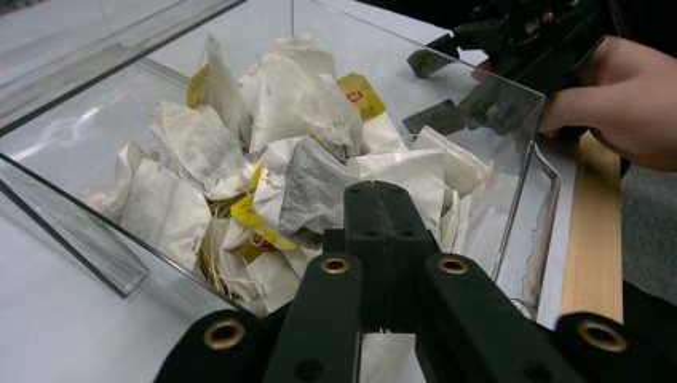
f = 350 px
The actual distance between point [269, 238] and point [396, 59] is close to 11.4 centimetres.
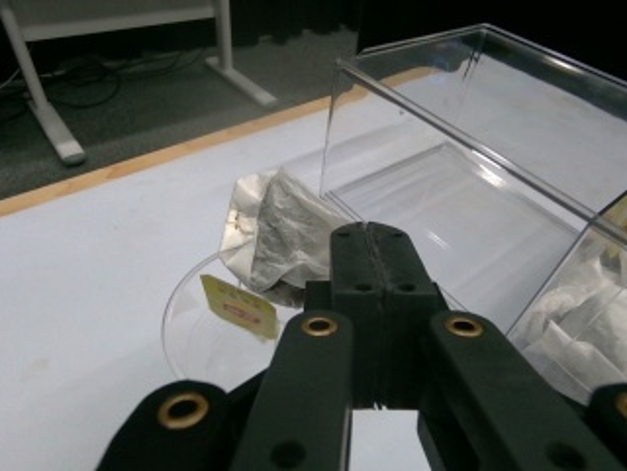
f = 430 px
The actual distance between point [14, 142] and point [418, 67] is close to 149.4 centimetres.
